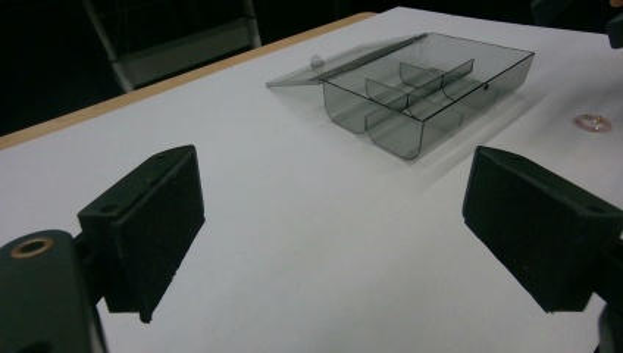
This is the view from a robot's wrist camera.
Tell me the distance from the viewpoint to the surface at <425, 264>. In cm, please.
20.1
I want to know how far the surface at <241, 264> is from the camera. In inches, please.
8.5
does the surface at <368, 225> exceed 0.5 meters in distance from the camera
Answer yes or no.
No.
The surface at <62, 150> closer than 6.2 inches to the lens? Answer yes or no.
No.
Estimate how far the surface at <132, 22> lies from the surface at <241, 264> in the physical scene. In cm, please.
179.9
